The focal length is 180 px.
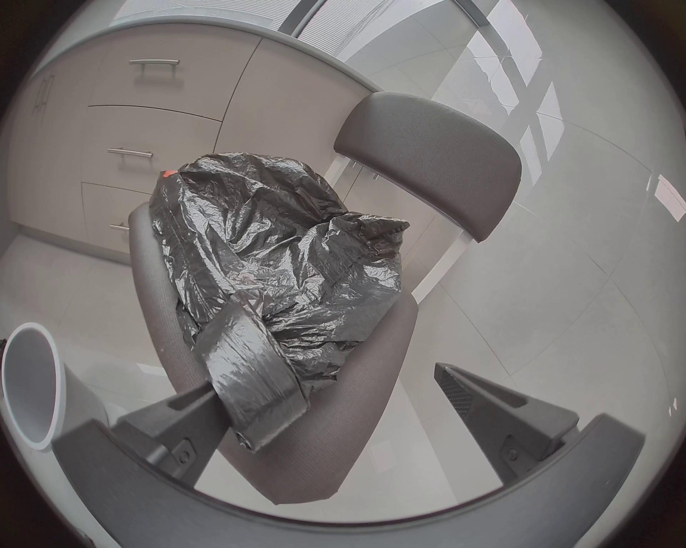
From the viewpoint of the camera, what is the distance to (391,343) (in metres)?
0.188

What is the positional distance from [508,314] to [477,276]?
16.2 cm

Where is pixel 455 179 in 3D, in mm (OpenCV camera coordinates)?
(200, -169, 273)

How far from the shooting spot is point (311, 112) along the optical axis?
343 millimetres

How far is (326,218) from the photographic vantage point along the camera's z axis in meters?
0.259

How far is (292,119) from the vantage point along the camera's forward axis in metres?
0.344

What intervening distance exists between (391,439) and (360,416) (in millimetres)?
625

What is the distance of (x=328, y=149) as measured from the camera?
16.41 inches

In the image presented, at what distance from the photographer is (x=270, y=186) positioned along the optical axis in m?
0.212

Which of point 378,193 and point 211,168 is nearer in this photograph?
point 211,168

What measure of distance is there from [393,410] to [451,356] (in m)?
0.300

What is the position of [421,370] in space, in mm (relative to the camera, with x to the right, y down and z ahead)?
(316, 383, 656)

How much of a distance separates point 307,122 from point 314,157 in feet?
0.299

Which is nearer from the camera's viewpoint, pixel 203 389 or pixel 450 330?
pixel 203 389

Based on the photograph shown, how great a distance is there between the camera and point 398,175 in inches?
12.63

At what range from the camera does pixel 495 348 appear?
1.470ft

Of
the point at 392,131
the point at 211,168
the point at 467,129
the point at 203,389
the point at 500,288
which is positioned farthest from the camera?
the point at 500,288

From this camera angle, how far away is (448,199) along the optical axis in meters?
0.286

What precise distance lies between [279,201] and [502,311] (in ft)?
2.146

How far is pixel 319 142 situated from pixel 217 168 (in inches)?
12.10

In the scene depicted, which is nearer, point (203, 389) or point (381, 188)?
point (203, 389)

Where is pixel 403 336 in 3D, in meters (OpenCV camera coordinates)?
(0.075, 0.076, 0.214)

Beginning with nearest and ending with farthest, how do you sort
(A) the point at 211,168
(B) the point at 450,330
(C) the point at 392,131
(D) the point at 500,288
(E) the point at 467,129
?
(A) the point at 211,168 < (E) the point at 467,129 < (C) the point at 392,131 < (D) the point at 500,288 < (B) the point at 450,330
